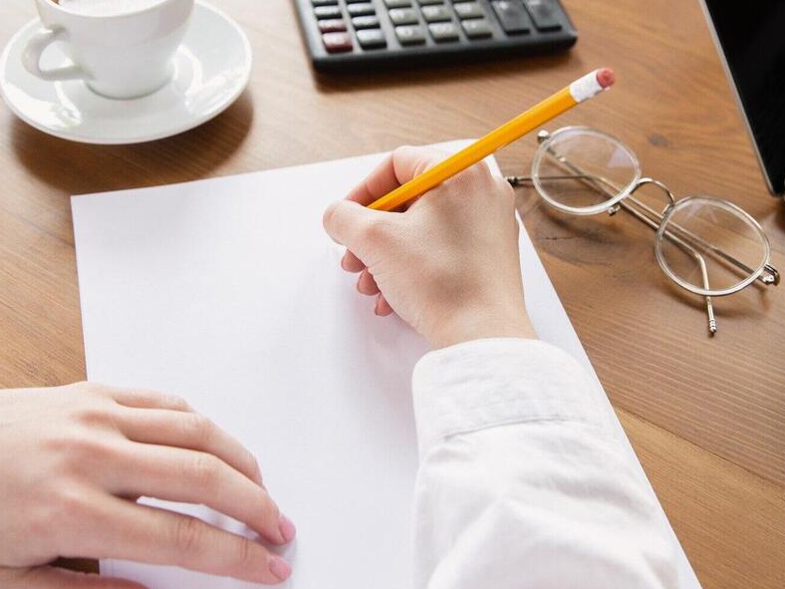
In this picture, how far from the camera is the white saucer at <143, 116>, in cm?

64.0

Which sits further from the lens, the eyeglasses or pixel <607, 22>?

pixel <607, 22>

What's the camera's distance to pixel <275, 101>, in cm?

67.4

